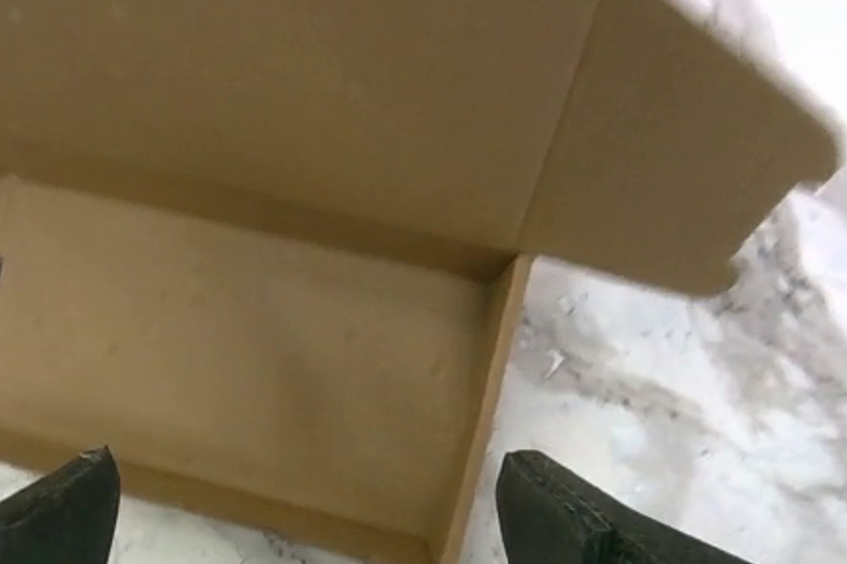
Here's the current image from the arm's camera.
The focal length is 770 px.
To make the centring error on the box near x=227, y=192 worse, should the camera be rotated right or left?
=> right
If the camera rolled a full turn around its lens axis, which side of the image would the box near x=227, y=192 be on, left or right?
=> left
